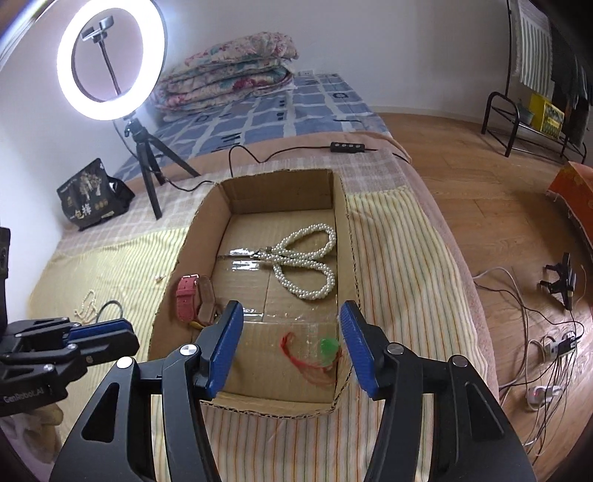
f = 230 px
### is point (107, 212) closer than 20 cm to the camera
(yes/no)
No.

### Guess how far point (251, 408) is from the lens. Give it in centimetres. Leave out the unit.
13.1

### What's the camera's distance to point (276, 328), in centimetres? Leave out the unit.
21.6

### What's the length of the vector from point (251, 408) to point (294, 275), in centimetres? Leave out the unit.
15.1

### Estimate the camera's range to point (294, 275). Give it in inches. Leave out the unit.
10.0

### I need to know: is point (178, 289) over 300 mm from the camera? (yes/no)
No.

